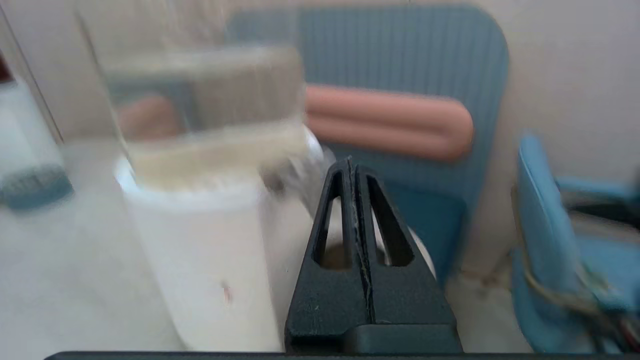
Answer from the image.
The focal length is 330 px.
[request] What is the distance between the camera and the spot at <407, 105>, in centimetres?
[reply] 113.9 cm, roughly.
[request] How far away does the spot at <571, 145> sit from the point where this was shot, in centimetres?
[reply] 100.6 cm, roughly.
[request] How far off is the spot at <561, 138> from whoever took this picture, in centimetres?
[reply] I'd estimate 100.6 cm.
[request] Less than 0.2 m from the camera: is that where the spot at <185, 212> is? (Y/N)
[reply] N
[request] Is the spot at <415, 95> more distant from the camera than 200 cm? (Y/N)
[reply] N
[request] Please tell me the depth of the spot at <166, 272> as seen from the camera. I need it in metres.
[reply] 0.364 m or so.
